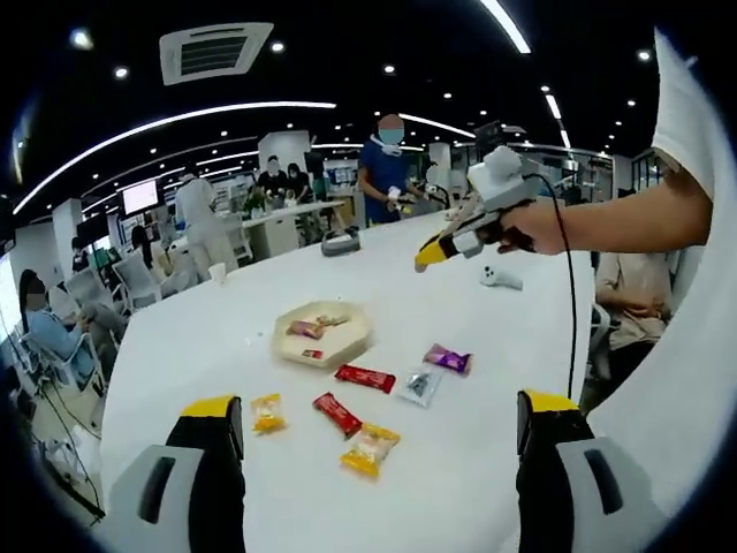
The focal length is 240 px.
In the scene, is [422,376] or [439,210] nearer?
[422,376]

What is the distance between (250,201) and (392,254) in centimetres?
268.8

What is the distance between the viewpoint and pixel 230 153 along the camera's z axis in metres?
5.02

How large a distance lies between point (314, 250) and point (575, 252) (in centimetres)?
123.3

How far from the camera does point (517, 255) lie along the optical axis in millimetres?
851

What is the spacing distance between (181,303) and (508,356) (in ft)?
3.34

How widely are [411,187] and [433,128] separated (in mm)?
4833

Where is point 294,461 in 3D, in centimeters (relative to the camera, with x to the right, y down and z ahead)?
(-10.5, 23.1, 24.2)

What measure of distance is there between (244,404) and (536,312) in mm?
636

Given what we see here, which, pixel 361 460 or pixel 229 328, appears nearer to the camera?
pixel 361 460

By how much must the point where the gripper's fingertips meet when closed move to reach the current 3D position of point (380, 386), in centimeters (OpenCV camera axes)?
(1.1, 10.9, 22.9)

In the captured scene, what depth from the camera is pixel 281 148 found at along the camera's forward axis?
487.7cm

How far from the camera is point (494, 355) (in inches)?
15.51

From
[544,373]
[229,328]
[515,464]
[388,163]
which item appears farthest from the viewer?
[388,163]

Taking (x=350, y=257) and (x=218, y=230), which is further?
(x=218, y=230)

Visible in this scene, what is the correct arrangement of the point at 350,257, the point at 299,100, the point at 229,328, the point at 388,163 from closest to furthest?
the point at 229,328, the point at 350,257, the point at 388,163, the point at 299,100

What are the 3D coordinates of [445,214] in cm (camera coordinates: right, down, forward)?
(51.7, -50.4, 171.0)

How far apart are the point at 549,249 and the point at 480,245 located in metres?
0.10

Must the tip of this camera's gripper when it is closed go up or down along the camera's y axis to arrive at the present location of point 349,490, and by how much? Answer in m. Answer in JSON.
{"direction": "down", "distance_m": 0.190}

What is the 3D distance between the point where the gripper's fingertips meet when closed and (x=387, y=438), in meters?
0.20

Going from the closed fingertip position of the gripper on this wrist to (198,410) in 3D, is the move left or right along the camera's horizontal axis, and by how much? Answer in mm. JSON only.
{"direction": "left", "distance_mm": 73}

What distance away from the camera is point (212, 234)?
1801mm

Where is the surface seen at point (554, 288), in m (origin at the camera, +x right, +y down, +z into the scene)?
(0.532, 0.016, 0.583)

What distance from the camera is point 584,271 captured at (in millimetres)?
662

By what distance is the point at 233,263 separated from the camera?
2.03 metres

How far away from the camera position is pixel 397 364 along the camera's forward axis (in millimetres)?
408

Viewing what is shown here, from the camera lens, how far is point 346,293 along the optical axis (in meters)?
0.68
